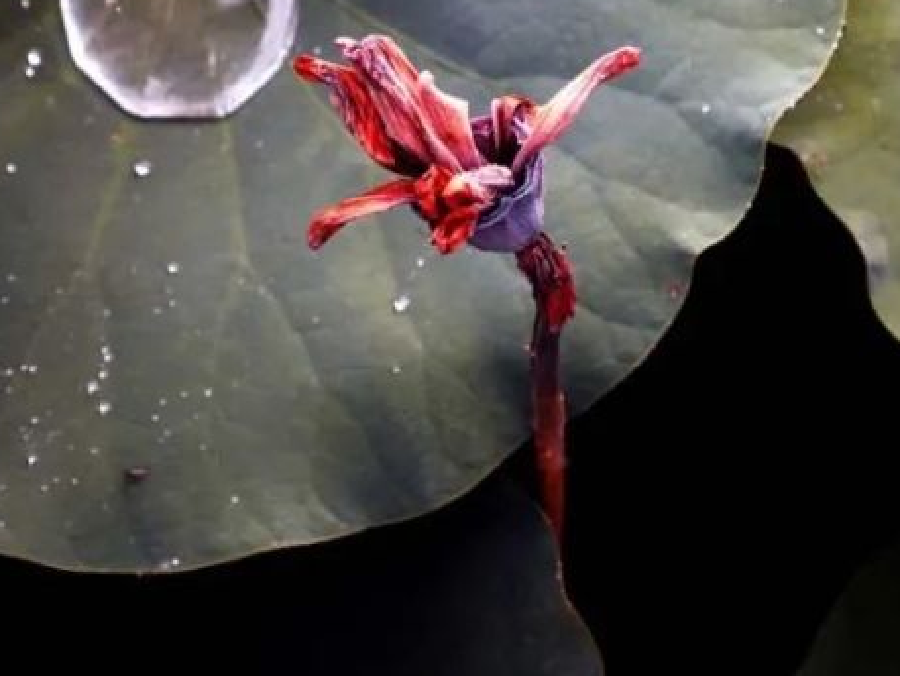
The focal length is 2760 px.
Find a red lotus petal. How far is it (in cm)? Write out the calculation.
Pixel: (415, 105)
Opposite edges: (356, 42), (474, 168)
Apparent span = √((474 - 356)² + (168 - 42)²) = 173 px
Actual span ≈ 3.4 cm
Depth = focal length × actual span / apparent span = 2760 × 3.4 / 173 = 54.2 cm
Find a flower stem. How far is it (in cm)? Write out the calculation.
Pixel: (545, 370)
Opposite edges: (541, 232), (553, 535)
Apparent span = √((553 - 541)² + (535 - 232)²) = 303 px
Actual span ≈ 6.7 cm
Depth = focal length × actual span / apparent span = 2760 × 6.7 / 303 = 61.0 cm
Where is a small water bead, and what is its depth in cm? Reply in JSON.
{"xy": [177, 0], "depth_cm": 68.6}
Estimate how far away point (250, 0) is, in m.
0.689
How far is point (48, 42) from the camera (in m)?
0.674
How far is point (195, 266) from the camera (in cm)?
65.9
